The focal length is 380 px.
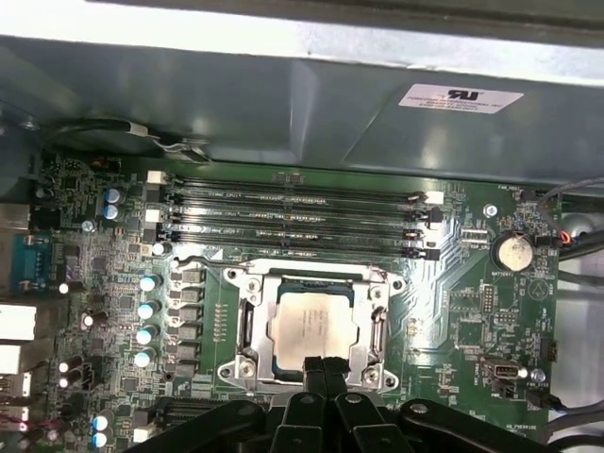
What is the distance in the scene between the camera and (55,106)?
0.139 meters

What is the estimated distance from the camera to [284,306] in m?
0.205

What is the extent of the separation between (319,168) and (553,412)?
199 millimetres

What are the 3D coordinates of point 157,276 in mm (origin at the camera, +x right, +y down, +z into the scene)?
(-80, 26, 209)

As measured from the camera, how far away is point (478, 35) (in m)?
0.065

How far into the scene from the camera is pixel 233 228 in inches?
8.31

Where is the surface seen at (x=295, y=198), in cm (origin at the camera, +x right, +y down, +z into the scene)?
(-0.2, -1.8, 21.2)

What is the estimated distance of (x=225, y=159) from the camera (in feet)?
0.699

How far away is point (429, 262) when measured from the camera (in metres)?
0.216

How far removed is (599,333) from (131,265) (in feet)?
0.945

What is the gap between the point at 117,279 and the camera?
20.9cm

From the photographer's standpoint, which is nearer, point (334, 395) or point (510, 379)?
point (334, 395)

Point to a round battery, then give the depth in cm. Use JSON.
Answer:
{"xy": [514, 251], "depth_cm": 21.2}

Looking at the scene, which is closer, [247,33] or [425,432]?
[247,33]

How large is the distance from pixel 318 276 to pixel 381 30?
158 millimetres

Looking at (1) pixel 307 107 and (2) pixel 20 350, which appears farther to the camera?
(2) pixel 20 350

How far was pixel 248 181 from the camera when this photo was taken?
0.694 feet

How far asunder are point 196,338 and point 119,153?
0.367 feet
